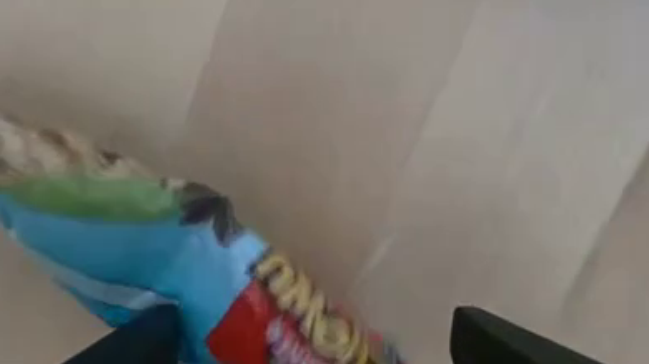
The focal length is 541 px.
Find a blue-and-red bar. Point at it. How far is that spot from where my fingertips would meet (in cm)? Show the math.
Where the fingertips would meet: at (314, 344), depth ≈ 10.9 cm
Blue-and-red bar: at (130, 236), depth ≈ 9.6 cm
Ahead = object depth − fingertip depth = 9.6 − 10.9 = -1.3 cm
Right of the fingertips ≈ -3.4 cm
Down from the fingertips ≈ -2.1 cm
Distance = √(ahead² + right² + down²) = √((-1.3)² + (-3.4)² + (-2.1)²) = 4.2 cm
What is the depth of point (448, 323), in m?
0.127
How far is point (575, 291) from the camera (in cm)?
12.5
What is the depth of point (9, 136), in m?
0.087
